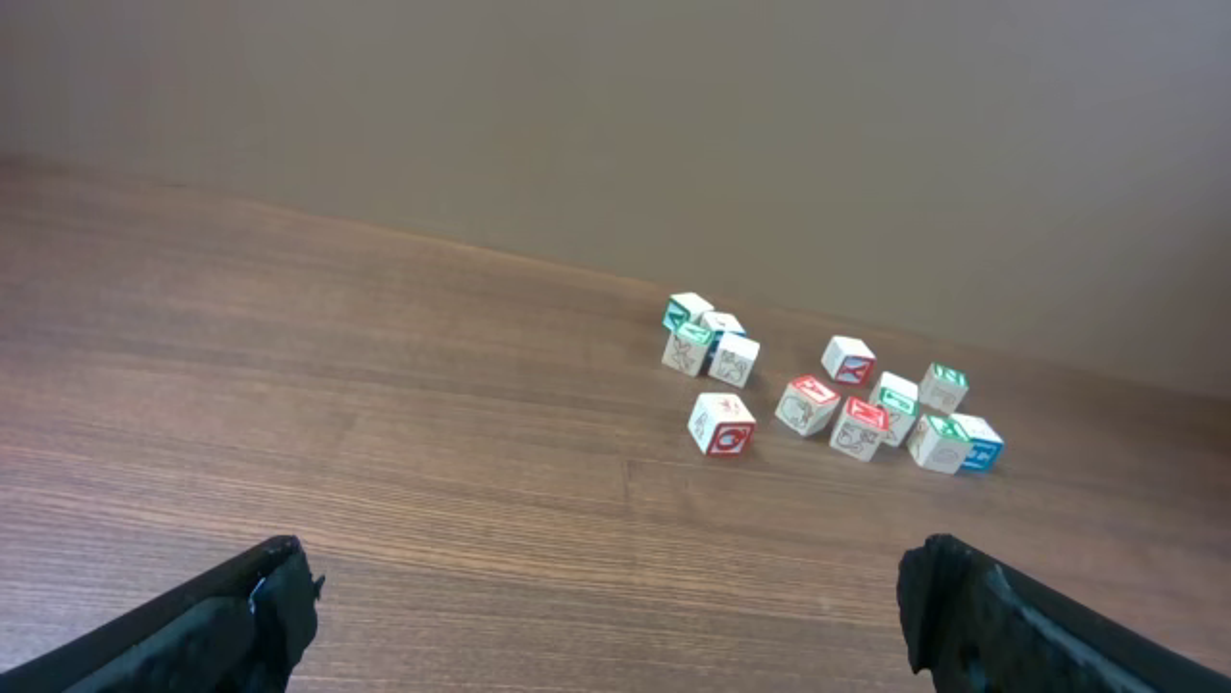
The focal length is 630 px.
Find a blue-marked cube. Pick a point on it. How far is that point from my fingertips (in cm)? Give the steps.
Where the fingertips would meet: at (610, 570), depth ≈ 9.5 cm
Blue-marked cube: at (985, 451), depth ≈ 46.9 cm
Forward = object depth - fingertip depth = 46.9 - 9.5 = 37.4 cm
Right of the fingertips ≈ 28.0 cm
Down from the fingertips ≈ 4.4 cm
Total distance = √(forward² + right² + down²) = √(37.4² + 28.0² + 4.4²) = 46.9 cm
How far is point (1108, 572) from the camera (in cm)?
41.2
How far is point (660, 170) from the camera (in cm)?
58.8
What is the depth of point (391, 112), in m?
0.551
